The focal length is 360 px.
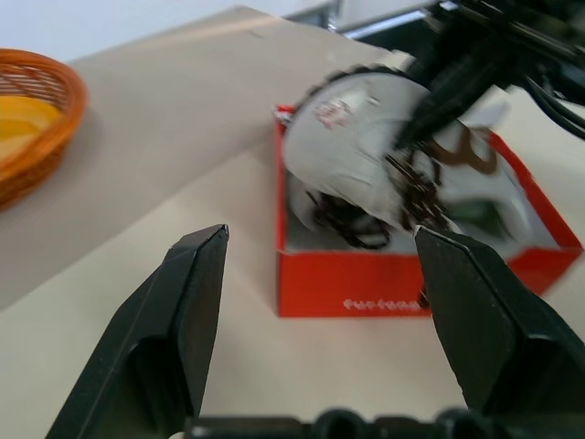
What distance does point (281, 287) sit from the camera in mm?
246

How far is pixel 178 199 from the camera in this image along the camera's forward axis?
0.356 metres

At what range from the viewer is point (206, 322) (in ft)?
0.251

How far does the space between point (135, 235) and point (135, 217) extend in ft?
0.079

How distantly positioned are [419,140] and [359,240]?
0.106 metres

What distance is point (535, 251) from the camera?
8.84 inches

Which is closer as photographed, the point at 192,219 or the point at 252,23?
the point at 192,219

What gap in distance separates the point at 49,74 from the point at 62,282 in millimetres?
260

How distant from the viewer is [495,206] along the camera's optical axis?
218 millimetres

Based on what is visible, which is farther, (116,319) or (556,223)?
(556,223)

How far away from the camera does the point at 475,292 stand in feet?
0.235

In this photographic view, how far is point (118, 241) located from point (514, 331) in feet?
1.040

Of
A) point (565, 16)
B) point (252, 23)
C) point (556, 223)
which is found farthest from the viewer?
point (252, 23)

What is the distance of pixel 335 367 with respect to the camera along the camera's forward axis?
24.5 cm

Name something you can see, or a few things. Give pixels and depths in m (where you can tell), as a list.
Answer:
- lifted sneaker (353, 155)
- shoebox (366, 292): 0.250 m
- basket (33, 120): 0.393 m

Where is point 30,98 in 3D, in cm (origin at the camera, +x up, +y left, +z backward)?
(13.6, 29.6, -40.1)

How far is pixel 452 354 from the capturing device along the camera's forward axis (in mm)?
81

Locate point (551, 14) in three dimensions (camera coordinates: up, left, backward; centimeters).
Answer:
(8.8, -11.1, -15.2)
